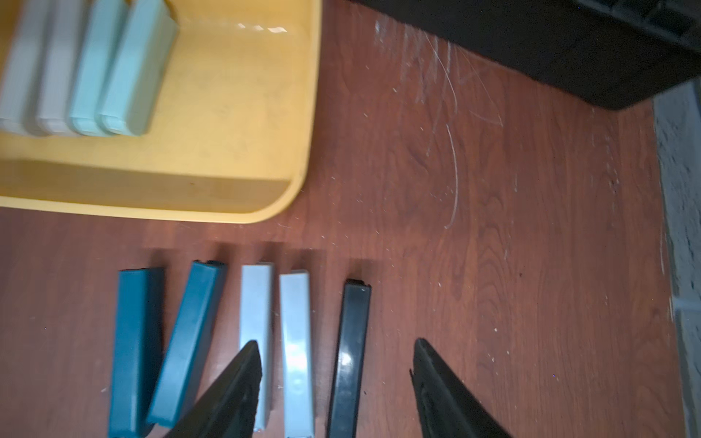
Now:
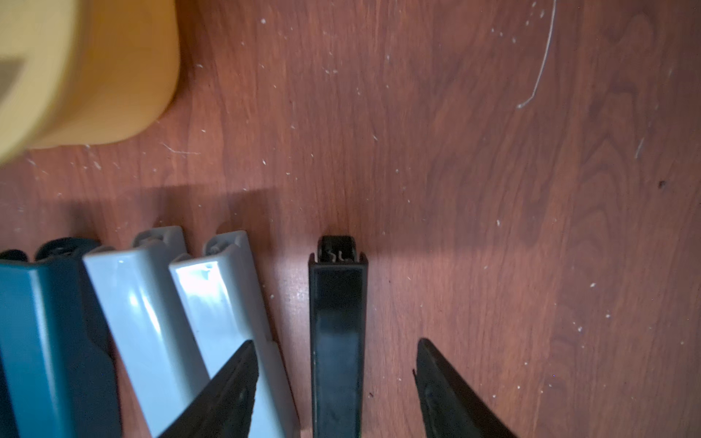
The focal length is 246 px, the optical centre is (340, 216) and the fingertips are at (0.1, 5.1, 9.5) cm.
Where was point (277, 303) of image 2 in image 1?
[316, 316]
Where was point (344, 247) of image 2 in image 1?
[358, 283]
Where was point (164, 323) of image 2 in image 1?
[267, 309]
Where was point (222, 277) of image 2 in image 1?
[304, 286]
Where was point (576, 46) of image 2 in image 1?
[468, 205]
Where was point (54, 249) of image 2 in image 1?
[214, 263]
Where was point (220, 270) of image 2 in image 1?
[303, 281]
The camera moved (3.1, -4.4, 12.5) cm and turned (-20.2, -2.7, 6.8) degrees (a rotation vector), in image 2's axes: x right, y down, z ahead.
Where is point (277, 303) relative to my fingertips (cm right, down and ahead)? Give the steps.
Same point in image 1: (316, 316)
Lens distortion: small
Corrected for the turn = (316, 316) rotated by (20.2, 2.7, -6.8) degrees = (335, 226)
Shift in y = 226 − 303 = -77 px
Pixels from centre = 226 − 216 = 10 px
Depth = (focal length × move down − pixels from centre × move ahead) / shift = (246 × (-4.4) − 10 × 12.5) / (-77) = (-1082.4 − 125) / (-77) = -1207.4 / (-77) = 15.7 cm
Right of the camera ≈ -4.0 cm
Down from the camera ≈ 5.2 cm
From the fingertips = (right, down, depth) − fingertips = (-4.0, 5.2, 15.7) − (0.1, 5.1, 9.5) = (-4.1, 0.1, 6.2) cm
Would closing now pinch that exact spot? no
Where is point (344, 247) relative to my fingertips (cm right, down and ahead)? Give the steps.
Same point in image 1: (358, 283)
Lens distortion: small, but non-square pixels can throw off triangulation
Estimated depth ≈ 12.7 cm
Right of the camera = (x − centre x) × depth / focal length = (344 − 340) × 12.7 / 246 = 0.2 cm
Down from the camera = (y − centre y) × depth / focal length = (247 − 216) × 12.7 / 246 = 1.6 cm
From the fingertips = (right, down, depth) − fingertips = (0.2, 1.6, 12.7) − (0.1, 5.1, 9.5) = (0.1, -3.5, 3.2) cm
Would closing now pinch that exact spot? no
